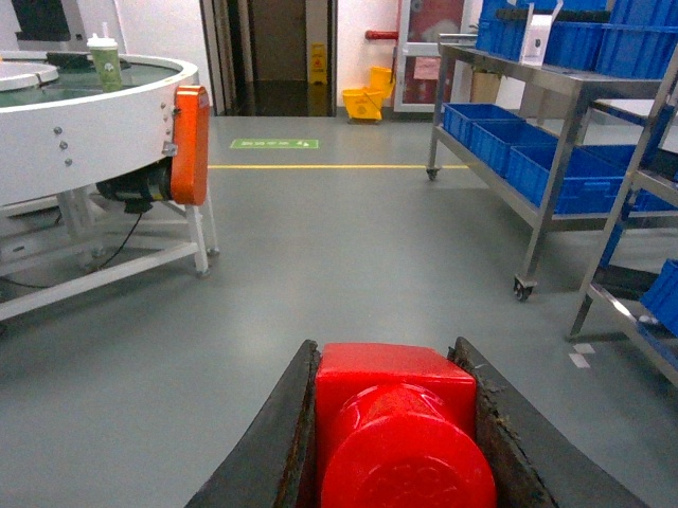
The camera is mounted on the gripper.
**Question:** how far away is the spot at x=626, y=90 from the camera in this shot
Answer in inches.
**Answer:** 55.8 inches.

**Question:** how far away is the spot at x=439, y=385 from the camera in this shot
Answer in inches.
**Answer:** 3.2 inches.

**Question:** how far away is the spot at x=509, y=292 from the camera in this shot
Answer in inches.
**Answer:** 75.2 inches.

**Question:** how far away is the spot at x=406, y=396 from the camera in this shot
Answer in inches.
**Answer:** 2.9 inches.

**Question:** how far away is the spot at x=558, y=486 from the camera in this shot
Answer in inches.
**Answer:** 2.4 inches.

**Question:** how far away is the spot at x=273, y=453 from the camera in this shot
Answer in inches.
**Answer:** 2.5 inches.

